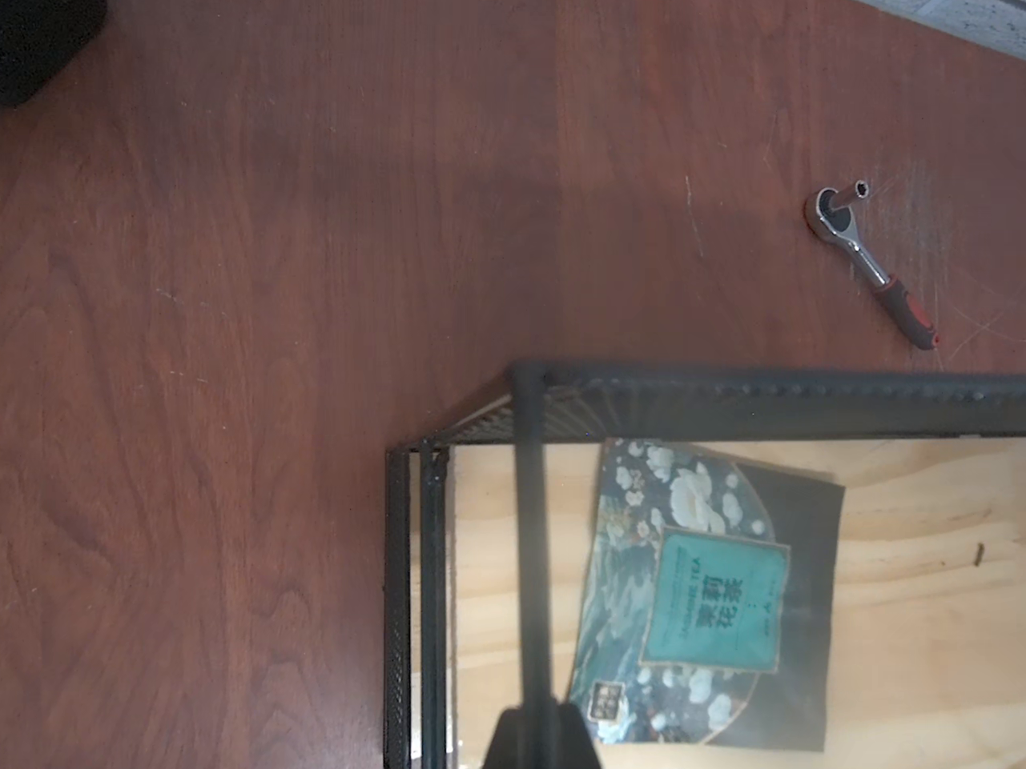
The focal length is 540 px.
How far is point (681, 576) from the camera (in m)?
0.168
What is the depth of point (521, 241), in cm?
33.2
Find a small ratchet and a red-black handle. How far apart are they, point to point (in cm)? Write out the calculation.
Small ratchet: pixel (830, 217), depth: about 40.5 cm
Red-black handle: pixel (910, 317), depth: about 42.4 cm
Difference in the image plane: about 10.0 cm
Depth difference = 42.4 - 40.5 = 1.9 cm
Distance = sqrt(difference in the image plane^2 + depth difference^2) = sqrt(10.0^2 + 1.9^2) = 10.2 cm
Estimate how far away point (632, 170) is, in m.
0.361
